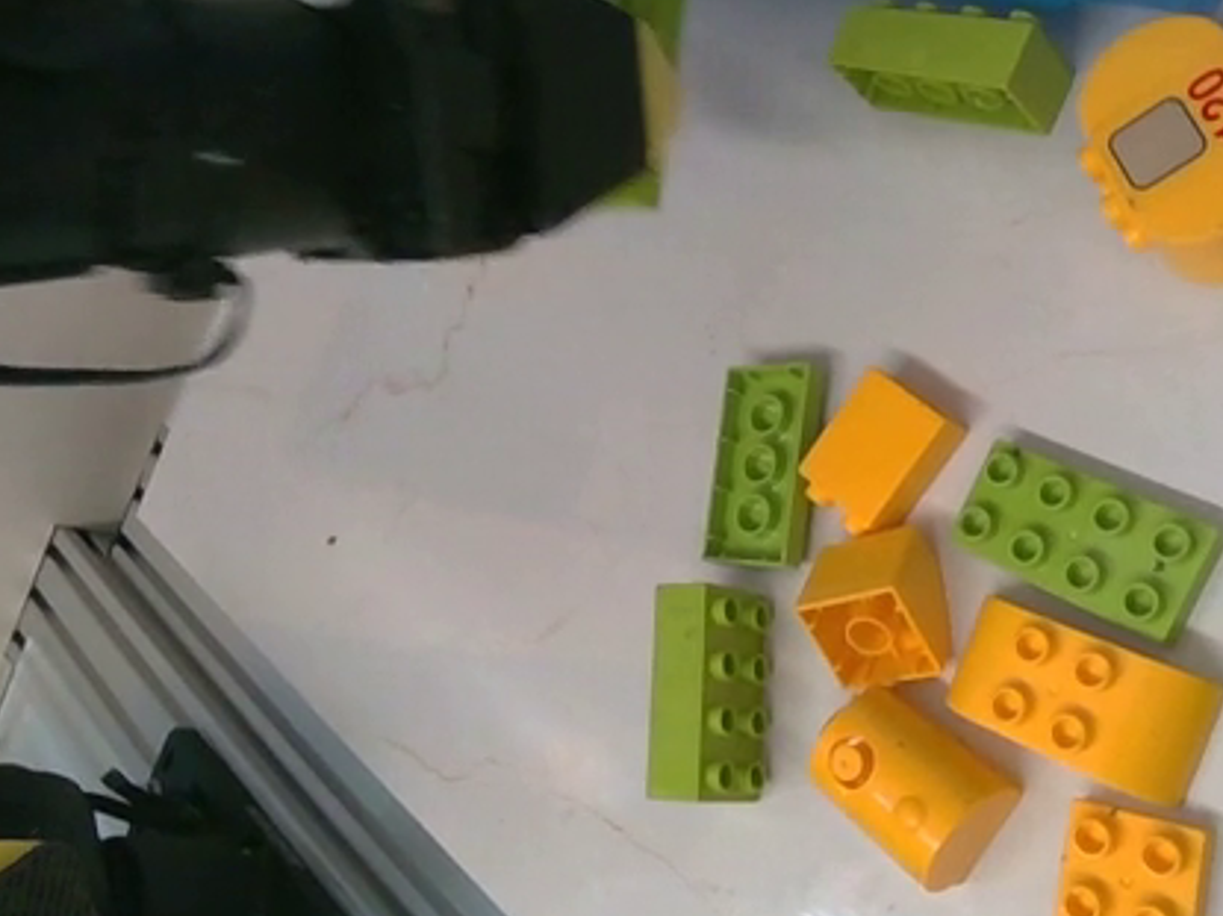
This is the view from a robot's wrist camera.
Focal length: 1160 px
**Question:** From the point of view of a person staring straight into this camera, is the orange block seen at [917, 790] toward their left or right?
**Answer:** left

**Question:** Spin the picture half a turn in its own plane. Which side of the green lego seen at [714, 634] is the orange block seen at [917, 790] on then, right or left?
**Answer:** left

